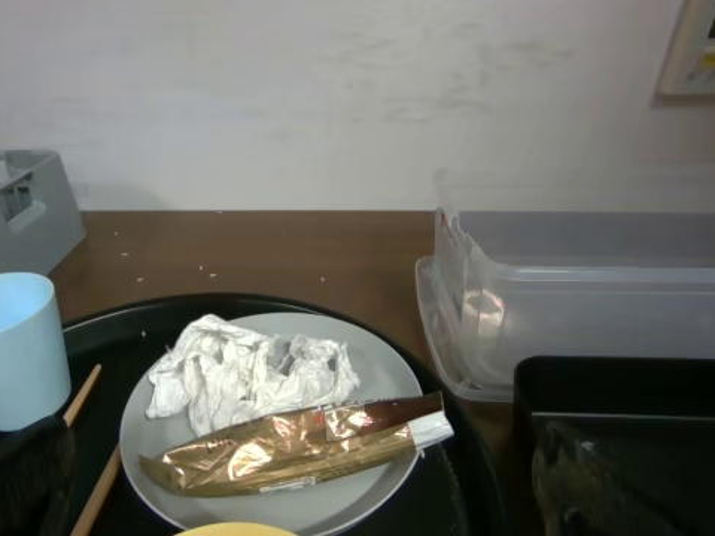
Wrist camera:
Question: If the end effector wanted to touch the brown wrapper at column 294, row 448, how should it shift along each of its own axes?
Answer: left 0.4 cm, down 12.7 cm, forward 12.5 cm

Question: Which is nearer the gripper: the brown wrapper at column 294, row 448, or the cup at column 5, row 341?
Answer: the brown wrapper

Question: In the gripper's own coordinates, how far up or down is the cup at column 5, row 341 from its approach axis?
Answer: down 8.2 cm

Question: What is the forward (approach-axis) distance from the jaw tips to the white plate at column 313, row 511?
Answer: 10.9 cm

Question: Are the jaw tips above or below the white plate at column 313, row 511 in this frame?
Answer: above

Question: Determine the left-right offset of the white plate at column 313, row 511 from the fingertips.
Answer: right 0.6 cm

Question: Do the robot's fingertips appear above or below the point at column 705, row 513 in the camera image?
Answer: above

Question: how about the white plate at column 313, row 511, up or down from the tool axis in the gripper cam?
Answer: down

